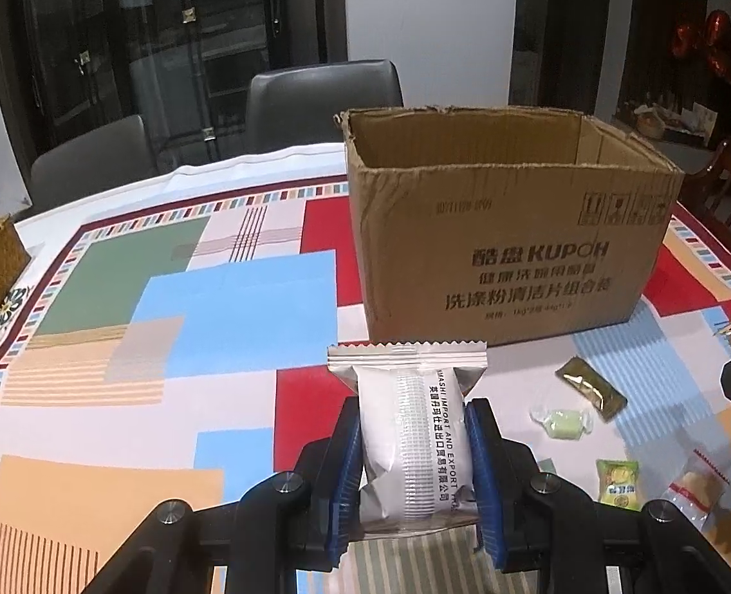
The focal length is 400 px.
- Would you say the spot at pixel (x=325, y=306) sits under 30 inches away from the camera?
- Yep
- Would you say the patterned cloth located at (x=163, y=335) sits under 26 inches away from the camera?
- Yep
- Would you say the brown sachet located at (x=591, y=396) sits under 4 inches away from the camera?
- Nope
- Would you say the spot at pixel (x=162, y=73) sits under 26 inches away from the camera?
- Nope
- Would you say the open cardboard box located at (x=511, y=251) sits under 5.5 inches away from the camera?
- Nope
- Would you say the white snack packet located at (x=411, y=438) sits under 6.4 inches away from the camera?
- Yep
